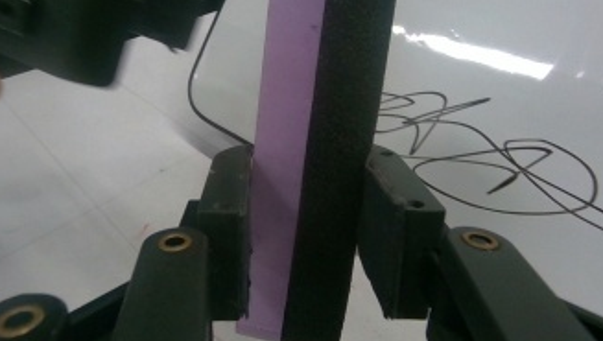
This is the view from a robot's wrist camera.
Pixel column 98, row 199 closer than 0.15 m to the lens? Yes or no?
No
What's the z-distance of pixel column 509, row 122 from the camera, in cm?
18.5 cm
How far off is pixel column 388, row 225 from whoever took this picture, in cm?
8.2 cm
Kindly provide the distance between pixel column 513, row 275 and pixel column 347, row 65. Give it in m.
0.051 m
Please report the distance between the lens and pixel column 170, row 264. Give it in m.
0.064 m
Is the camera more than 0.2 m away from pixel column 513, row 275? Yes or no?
No
